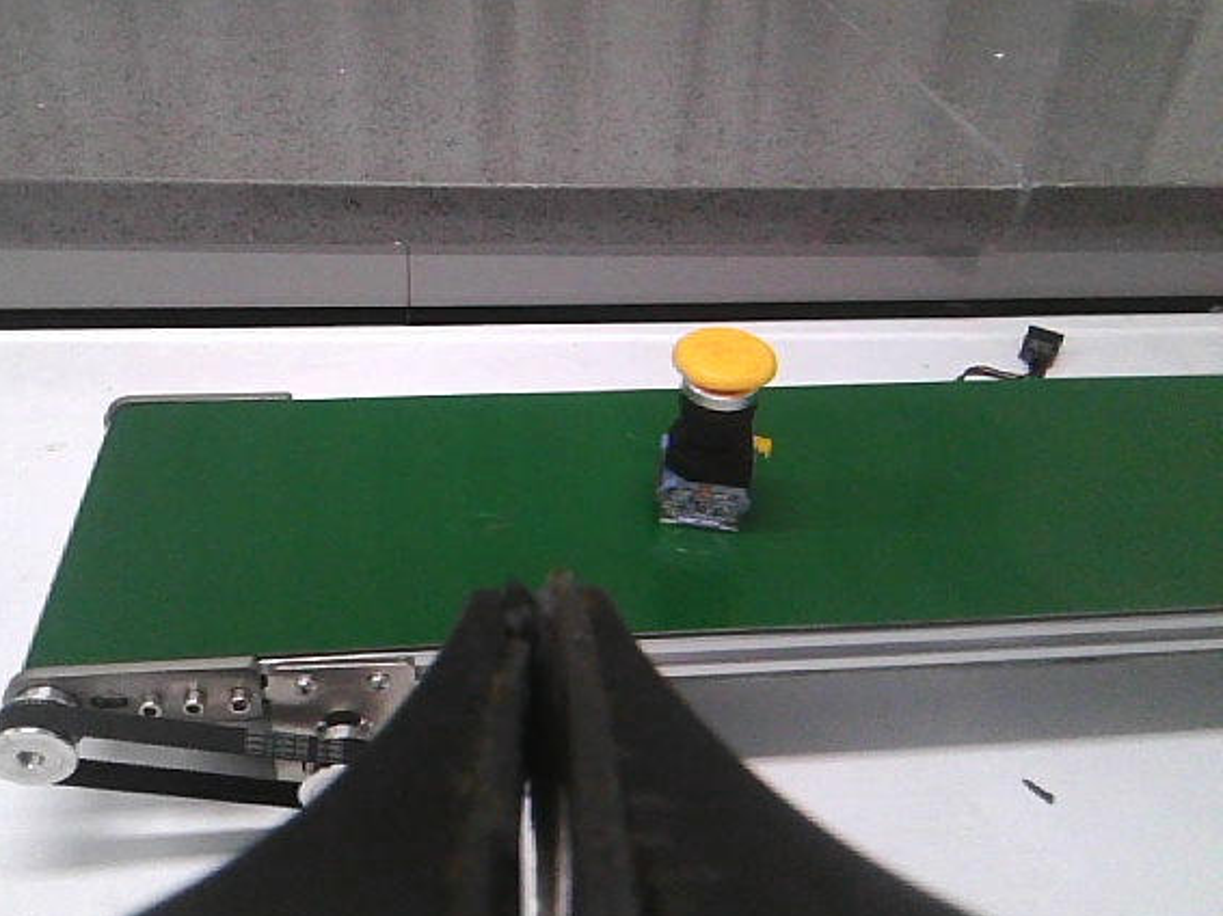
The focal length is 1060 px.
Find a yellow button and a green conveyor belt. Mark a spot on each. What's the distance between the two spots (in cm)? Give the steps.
Yellow button: at (720, 359), depth ≈ 38.5 cm
Green conveyor belt: at (245, 526), depth ≈ 41.0 cm
Gap across the image ≈ 19.0 cm
Depth gap = 41.0 − 38.5 = 2.5 cm
Distance = √(gap across the image² + depth gap²) = √(19.0² + 2.5²) = 19.2 cm
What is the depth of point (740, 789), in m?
0.076
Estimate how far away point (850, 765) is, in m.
0.419
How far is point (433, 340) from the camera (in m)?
0.651
